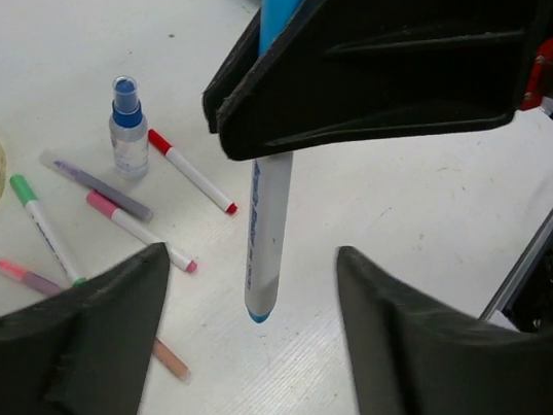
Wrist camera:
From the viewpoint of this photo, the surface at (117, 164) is 0.380 m away.
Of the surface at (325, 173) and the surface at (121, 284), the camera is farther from the surface at (325, 173).
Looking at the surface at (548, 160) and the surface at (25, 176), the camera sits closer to the surface at (25, 176).
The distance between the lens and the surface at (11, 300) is 0.332 m.
